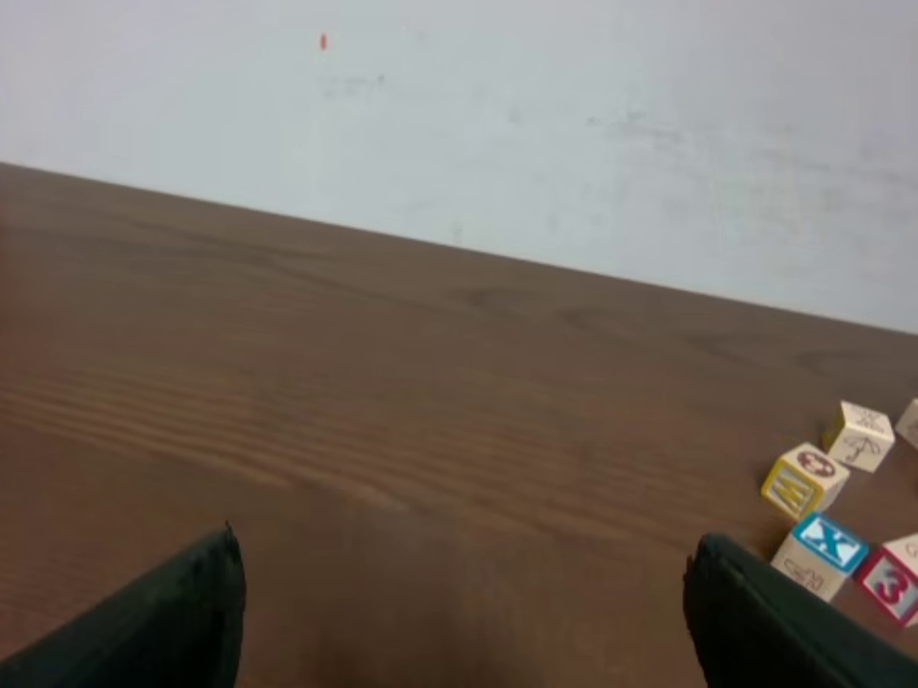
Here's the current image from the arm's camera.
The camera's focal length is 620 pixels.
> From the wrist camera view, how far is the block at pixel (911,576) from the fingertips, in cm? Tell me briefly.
About 30.3cm from the block at pixel (911,576).
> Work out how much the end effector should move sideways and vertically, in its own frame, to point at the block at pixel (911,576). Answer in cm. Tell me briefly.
The gripper should go 21.3cm right and 15.7cm down.
